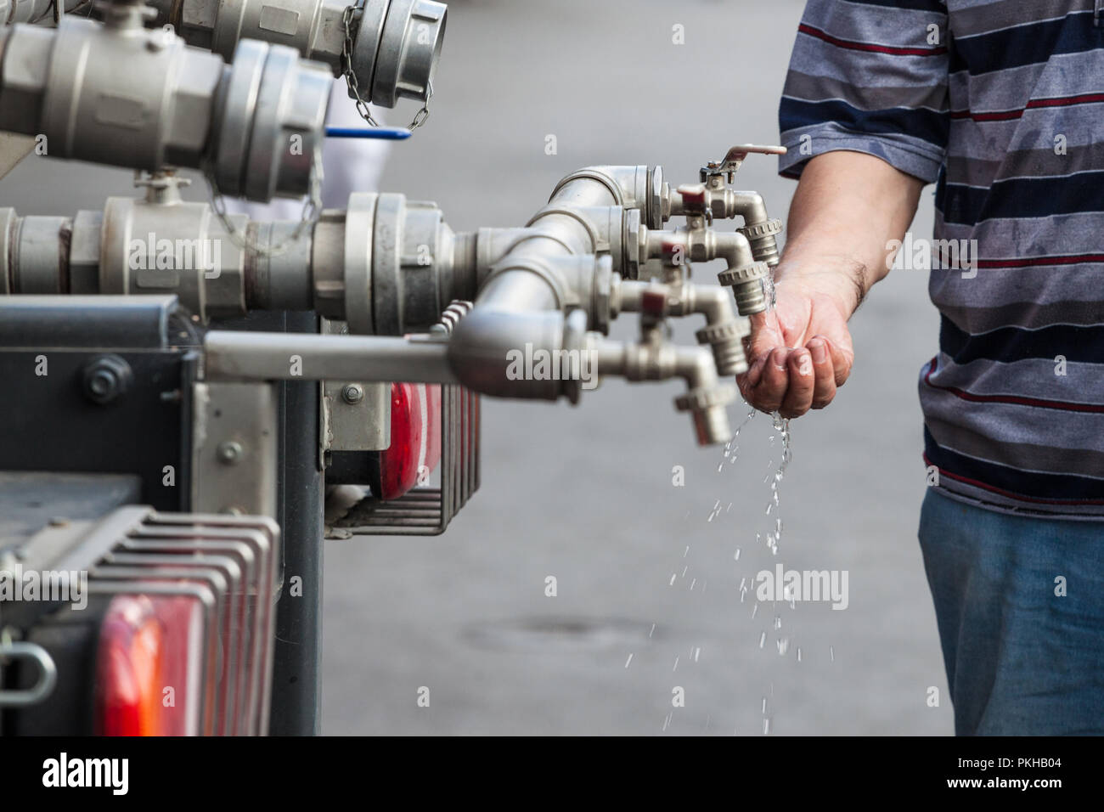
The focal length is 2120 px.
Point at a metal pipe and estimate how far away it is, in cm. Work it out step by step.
Location: (324, 357)
Opposite edges: (205, 355), (446, 361)
Apparent size = √((446 − 205)² + (361 − 355)²) = 241 px
True size ≈ 20.0 cm
Depth = focal length × true size ÷ apparent size = 2120 × 20.0 ÷ 241 = 175.9 cm
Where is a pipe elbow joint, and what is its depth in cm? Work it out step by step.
Location: (509, 352)
Opposite edges: (448, 344), (561, 359)
Apparent size = √((561 − 448)² + (359 − 344)²) = 114 px
True size ≈ 8.9 cm
Depth = focal length × true size ÷ apparent size = 2120 × 8.9 ÷ 114 = 165.5 cm
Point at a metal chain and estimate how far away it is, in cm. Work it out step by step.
Location: (299, 228)
Opposite edges: (219, 220), (321, 205)
Apparent size = √((321 − 219)² + (220 − 205)²) = 103 px
True size ≈ 9.2 cm
Depth = focal length × true size ÷ apparent size = 2120 × 9.2 ÷ 103 = 189.4 cm
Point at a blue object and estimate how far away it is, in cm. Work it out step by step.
Location: (368, 132)
Opposite edges: (326, 132), (409, 134)
Apparent size = √((409 − 326)² + (134 − 132)²) = 83 px
True size ≈ 7.9 cm
Depth = focal length × true size ÷ apparent size = 2120 × 7.9 ÷ 83 = 201.8 cm
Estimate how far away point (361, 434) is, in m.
2.265
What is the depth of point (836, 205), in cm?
267.4
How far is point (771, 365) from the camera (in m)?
2.263
